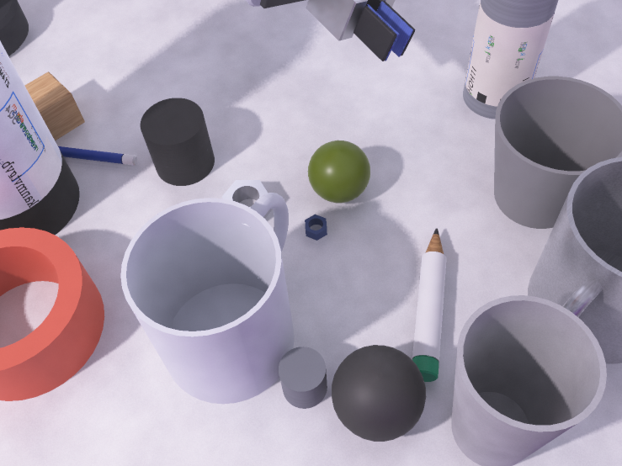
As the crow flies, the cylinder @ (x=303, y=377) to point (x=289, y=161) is 7.9in.
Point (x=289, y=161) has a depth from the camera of 21.5in.
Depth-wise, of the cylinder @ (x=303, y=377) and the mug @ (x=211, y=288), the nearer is the cylinder.
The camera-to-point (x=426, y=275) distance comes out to 18.3in.
